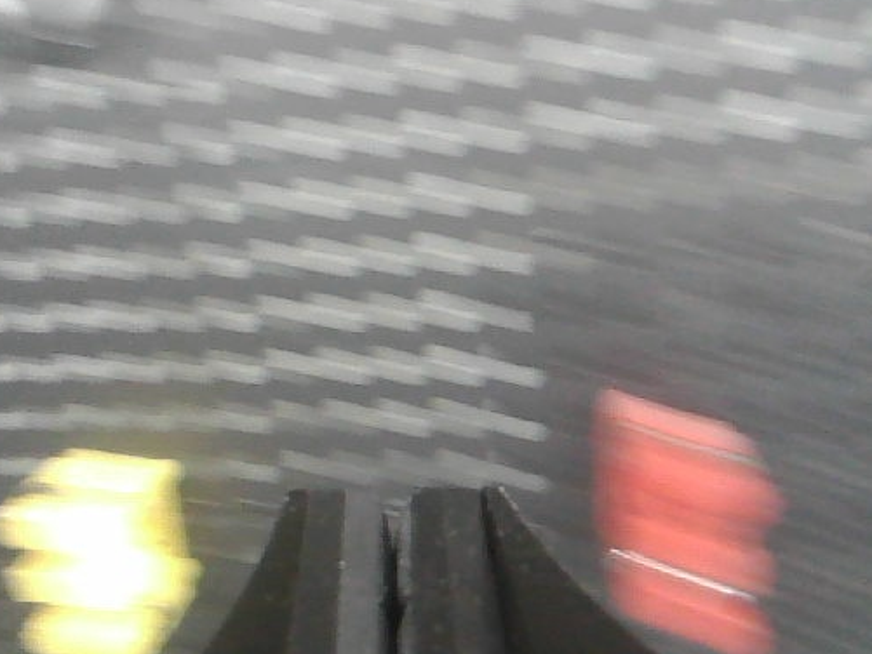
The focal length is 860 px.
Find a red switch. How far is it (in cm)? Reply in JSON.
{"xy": [684, 526], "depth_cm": 23.1}
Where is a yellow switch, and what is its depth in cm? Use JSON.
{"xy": [100, 555], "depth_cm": 23.8}
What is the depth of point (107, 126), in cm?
25.0
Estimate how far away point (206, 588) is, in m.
0.284
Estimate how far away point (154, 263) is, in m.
0.258
